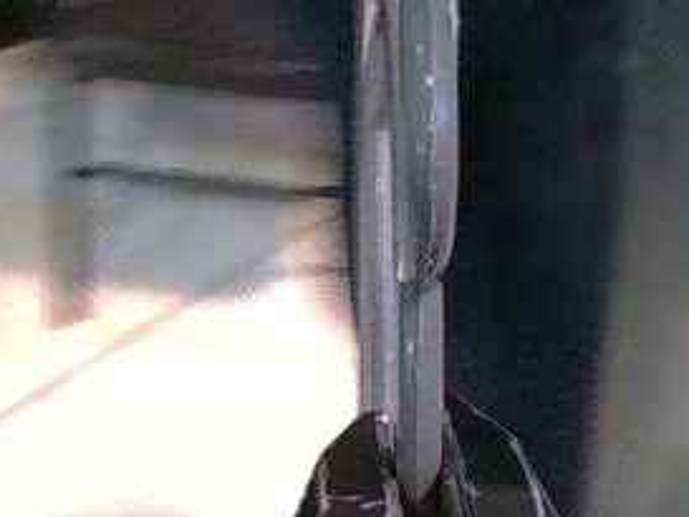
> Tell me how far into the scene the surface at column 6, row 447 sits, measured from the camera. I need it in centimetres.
90.9 cm, roughly.
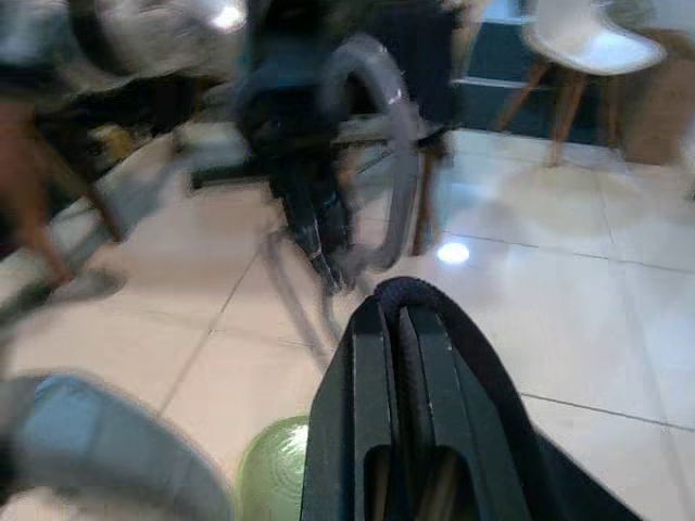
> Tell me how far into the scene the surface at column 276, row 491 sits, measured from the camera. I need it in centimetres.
75.0 cm, roughly.
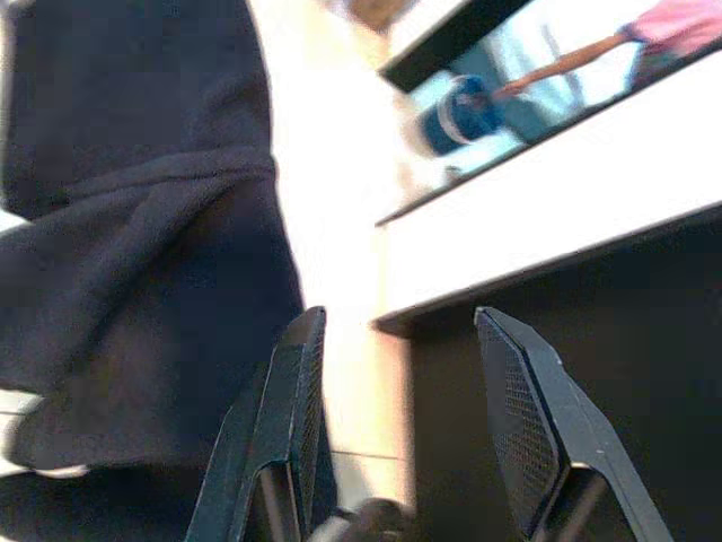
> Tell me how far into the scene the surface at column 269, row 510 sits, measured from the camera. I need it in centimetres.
6.5 cm, roughly.
